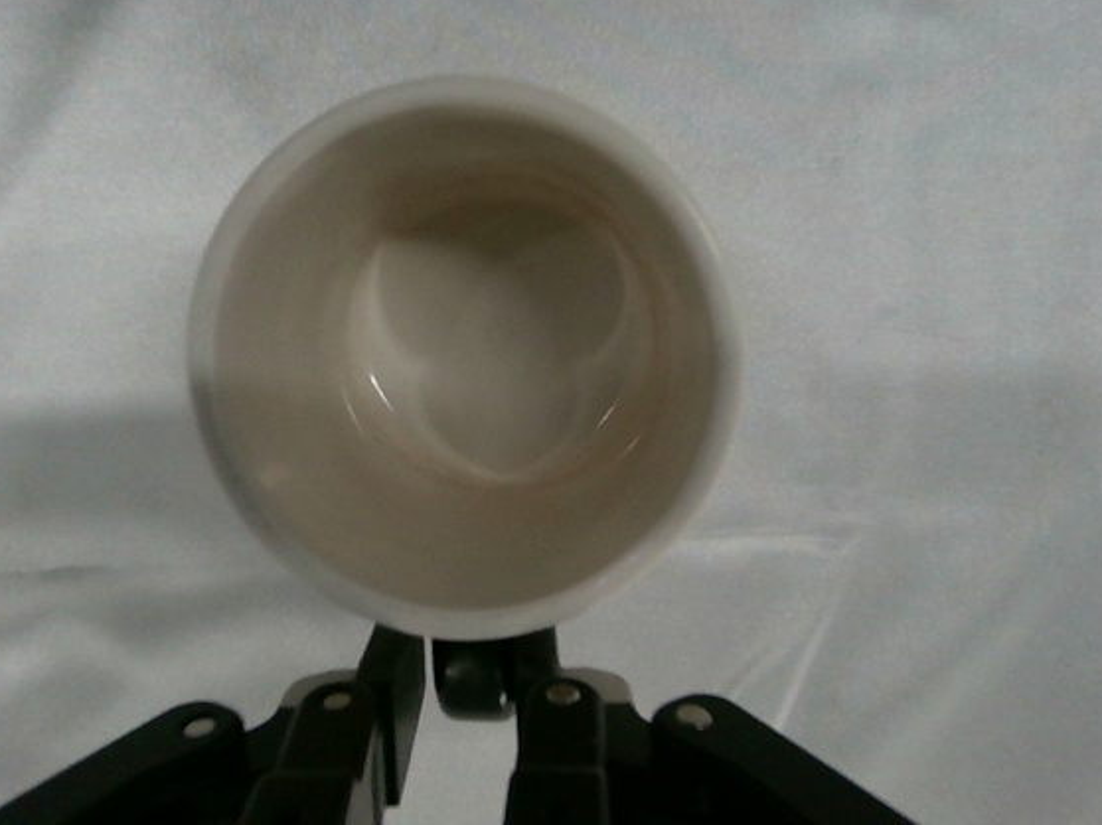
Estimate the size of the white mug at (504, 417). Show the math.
Physical size ≈ 13.5 cm
Endpoints: (318, 119), (613, 591)
Apparent size = √((613 − 318)² + (591 − 119)²) = 557 px
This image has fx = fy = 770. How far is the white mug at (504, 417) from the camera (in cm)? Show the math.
Depth = focal length × physical size ÷ apparent size = 770 × 13.5 ÷ 557 = 18.7 cm
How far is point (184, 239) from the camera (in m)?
0.213
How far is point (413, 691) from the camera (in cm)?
14.6
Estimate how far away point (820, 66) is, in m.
0.209
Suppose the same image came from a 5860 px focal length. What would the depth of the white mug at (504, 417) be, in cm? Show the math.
Depth = focal length × physical size ÷ apparent size = 5860 × 13.5 ÷ 557 = 142.0 cm
